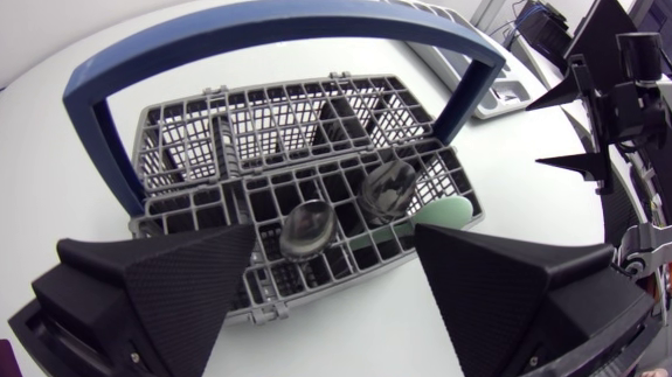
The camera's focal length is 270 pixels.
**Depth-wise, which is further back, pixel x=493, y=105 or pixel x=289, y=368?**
Pixel x=493, y=105.

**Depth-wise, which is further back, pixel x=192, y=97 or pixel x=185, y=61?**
Pixel x=192, y=97.

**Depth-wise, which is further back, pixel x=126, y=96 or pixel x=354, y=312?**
Pixel x=126, y=96.

